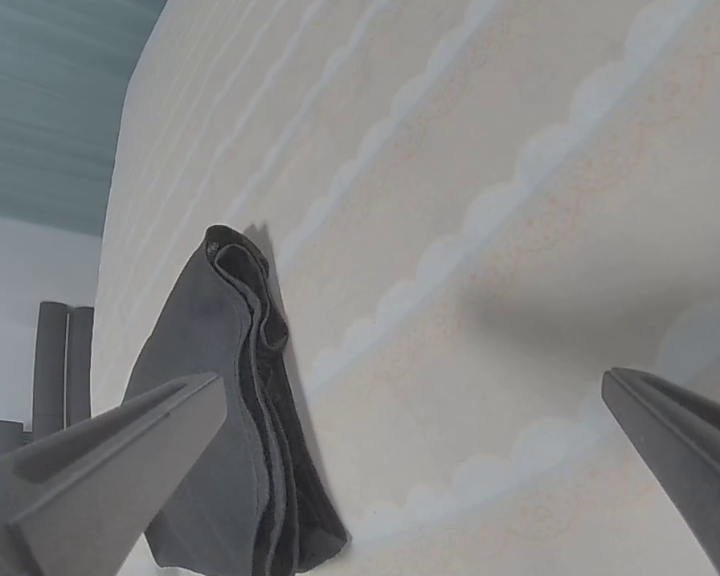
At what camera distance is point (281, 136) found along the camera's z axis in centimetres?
27.4

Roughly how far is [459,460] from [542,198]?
0.098 meters

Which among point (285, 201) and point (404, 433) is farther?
point (285, 201)

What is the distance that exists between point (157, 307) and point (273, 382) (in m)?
0.282

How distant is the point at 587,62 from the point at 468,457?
0.145 m

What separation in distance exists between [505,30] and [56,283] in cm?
257.6

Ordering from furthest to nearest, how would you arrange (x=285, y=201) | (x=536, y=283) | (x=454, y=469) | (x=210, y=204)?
1. (x=210, y=204)
2. (x=285, y=201)
3. (x=454, y=469)
4. (x=536, y=283)

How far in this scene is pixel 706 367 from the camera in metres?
0.090

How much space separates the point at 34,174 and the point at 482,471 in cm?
245.4

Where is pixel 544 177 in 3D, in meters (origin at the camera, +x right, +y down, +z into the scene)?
(0.062, -0.035, 0.129)

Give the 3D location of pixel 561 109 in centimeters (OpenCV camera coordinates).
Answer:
(6.9, -5.9, 12.3)

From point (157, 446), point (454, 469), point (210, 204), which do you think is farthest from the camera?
point (210, 204)

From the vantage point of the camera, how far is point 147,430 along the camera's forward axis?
0.252 ft

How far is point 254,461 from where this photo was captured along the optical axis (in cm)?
22.2

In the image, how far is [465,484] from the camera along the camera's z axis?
0.147m

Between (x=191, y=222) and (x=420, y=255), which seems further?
(x=191, y=222)

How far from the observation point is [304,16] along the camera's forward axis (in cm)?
27.2

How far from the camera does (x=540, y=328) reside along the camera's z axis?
12.9cm

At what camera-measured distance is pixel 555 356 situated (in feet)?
0.408

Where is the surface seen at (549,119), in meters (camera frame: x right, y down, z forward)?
(0.066, -0.056, 0.127)

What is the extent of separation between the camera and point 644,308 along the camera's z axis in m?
0.104

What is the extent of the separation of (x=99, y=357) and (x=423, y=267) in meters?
0.806
